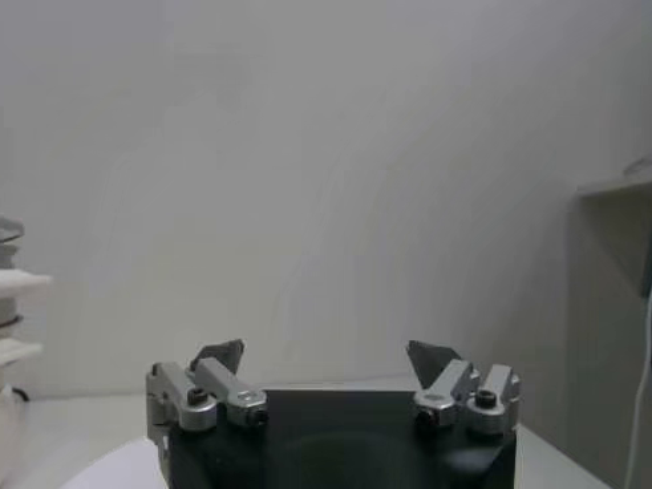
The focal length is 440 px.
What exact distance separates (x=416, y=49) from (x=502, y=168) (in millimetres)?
238

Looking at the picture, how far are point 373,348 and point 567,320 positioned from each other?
1.086 ft

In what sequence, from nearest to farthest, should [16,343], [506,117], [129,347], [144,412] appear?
[16,343]
[144,412]
[129,347]
[506,117]

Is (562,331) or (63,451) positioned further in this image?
(562,331)

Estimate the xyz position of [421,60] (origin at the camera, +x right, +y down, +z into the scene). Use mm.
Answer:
(153, -297, 708)

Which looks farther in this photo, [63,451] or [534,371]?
[534,371]

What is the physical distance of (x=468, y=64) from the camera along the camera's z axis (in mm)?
718

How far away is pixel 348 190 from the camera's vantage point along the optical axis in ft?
2.283

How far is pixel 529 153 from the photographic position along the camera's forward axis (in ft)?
2.401

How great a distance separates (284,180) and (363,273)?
0.193m

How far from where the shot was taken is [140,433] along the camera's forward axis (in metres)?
0.501

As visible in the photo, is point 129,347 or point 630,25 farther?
point 630,25

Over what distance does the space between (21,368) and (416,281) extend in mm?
626

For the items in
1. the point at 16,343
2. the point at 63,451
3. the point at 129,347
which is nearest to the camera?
the point at 16,343

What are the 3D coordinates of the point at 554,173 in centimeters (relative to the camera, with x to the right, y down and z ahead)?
(37.8, -11.8, 73.7)

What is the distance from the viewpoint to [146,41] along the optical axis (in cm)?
65.9

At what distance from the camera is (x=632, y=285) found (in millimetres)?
751

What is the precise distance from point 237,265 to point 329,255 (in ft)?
0.482

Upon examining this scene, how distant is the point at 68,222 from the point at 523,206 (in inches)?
28.58

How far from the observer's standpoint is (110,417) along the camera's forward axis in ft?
1.834

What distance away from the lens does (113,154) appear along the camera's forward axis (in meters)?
0.653

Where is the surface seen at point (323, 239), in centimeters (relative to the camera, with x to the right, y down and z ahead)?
(-0.5, -0.7, 69.1)

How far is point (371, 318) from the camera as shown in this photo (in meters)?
0.701
